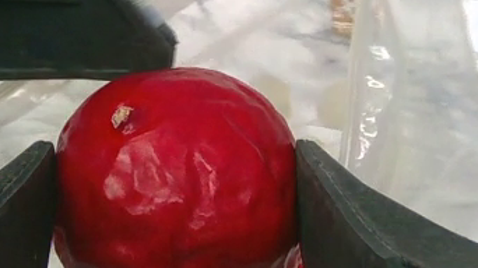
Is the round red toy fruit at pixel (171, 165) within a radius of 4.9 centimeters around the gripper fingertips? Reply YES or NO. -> YES
